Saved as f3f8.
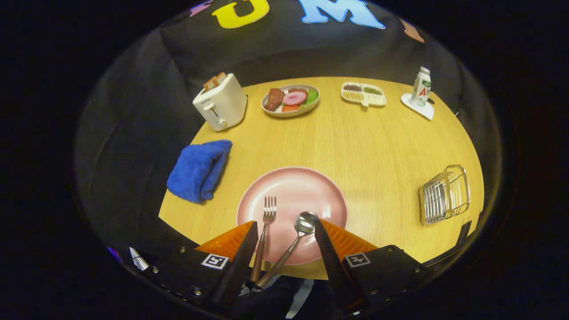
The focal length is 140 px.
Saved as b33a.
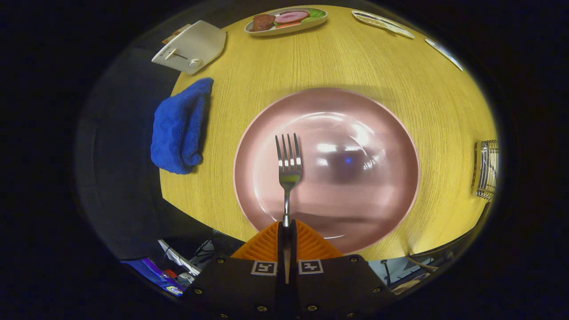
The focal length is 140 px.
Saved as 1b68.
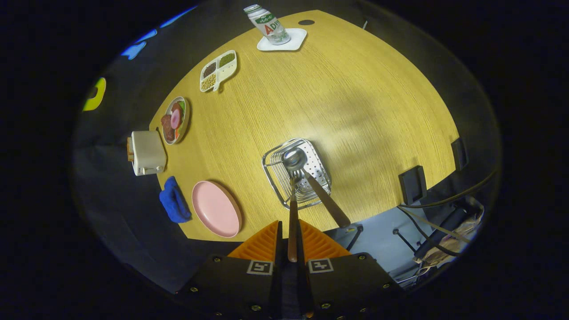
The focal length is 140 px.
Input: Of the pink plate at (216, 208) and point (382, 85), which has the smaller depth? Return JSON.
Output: {"result": "point (382, 85)"}
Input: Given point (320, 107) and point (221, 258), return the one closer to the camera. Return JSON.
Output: {"result": "point (221, 258)"}
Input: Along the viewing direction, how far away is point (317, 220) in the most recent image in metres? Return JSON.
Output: {"result_m": 0.284}
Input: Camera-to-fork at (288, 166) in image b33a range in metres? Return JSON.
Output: {"result_m": 0.158}
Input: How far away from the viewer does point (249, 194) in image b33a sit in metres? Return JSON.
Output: {"result_m": 0.174}
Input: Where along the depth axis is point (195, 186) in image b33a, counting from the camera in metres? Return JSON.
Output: {"result_m": 0.236}
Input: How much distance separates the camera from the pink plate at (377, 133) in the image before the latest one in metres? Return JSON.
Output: {"result_m": 0.128}
